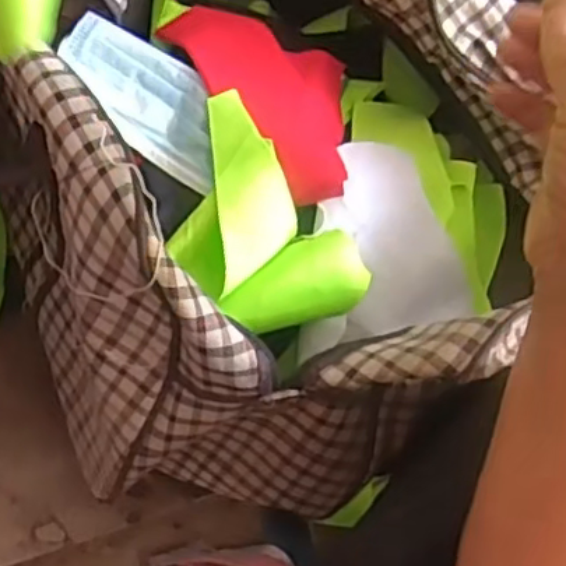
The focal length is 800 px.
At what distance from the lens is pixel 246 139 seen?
1.791ft

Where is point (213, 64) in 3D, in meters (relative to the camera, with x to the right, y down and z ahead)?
(-0.049, -0.149, 0.556)

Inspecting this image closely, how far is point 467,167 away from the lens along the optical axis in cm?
62.1

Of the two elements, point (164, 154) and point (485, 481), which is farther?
point (164, 154)

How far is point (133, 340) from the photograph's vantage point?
1.523 ft

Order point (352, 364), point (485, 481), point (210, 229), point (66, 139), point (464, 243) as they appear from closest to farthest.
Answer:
1. point (485, 481)
2. point (66, 139)
3. point (352, 364)
4. point (210, 229)
5. point (464, 243)

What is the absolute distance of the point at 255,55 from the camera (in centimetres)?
57.1

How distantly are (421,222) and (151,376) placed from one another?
0.243 m

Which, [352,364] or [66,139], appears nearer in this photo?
[66,139]

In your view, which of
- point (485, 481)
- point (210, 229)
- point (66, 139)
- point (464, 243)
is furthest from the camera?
point (464, 243)

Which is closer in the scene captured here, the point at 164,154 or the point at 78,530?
the point at 164,154

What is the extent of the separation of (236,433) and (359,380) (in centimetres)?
12.8

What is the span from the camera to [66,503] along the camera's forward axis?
25.02 inches

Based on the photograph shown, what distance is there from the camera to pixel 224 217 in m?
0.533

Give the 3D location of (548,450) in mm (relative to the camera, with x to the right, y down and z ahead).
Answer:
(110, 71, 340)

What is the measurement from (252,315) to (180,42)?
199 mm

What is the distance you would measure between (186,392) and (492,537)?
199mm

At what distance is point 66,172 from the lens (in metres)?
0.429

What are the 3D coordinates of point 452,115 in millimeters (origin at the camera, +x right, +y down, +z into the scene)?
(132, -132, 651)

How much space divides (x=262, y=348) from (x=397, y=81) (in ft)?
1.012

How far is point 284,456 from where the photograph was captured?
1.753ft

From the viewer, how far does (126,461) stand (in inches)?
20.02

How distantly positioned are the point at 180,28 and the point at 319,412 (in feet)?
0.956
